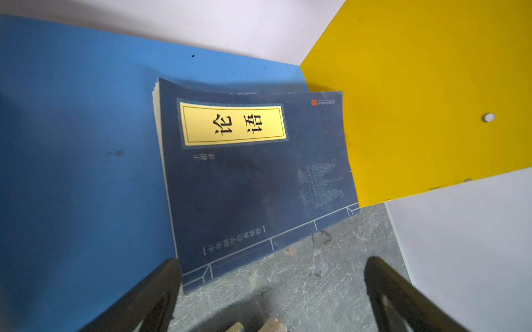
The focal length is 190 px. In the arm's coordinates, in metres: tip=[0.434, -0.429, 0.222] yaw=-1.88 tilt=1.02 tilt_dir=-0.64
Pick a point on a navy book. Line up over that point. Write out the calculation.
Navy book: pixel (253, 178)
Going straight down, the gripper lands at: (236, 270)
Offset right in the image ~ 0.008 m
Offset up in the image ~ 0.064 m
Image right, in the arm's axes = (cos(yaw), sin(yaw)) = (cos(-1.88), sin(-1.88)) = (-0.304, -0.953)
Image up, in the arm's axes = (-sin(yaw), cos(yaw)) = (0.953, -0.304)
Move = offset right * image right + offset up * image up = 0.008 * (-0.304, -0.953) + 0.064 * (0.953, -0.304) = (0.059, -0.027) m
Target = tip + move = (0.434, -0.429) + (0.059, -0.027) = (0.493, -0.456) m
Distance to move = sqrt(0.059**2 + (-0.027)**2) = 0.065 m
Lined up before the move (within 0.02 m)? 0.065 >= 0.02, so no
